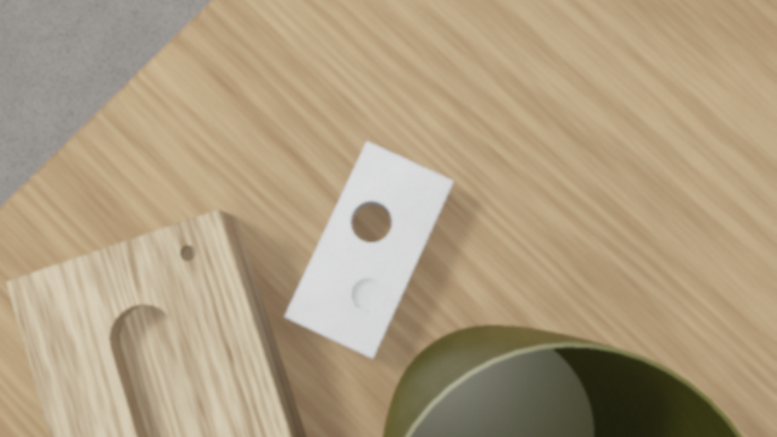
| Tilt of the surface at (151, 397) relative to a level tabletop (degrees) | 0 |
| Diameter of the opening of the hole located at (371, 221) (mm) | 18 |
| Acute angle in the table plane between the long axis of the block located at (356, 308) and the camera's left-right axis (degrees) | 65 |
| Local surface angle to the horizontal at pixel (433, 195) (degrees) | 0 |
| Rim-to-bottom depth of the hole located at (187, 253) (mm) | 6 |
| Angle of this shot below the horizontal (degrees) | 86 |
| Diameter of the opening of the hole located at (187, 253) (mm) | 6 |
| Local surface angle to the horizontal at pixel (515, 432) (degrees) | 0 |
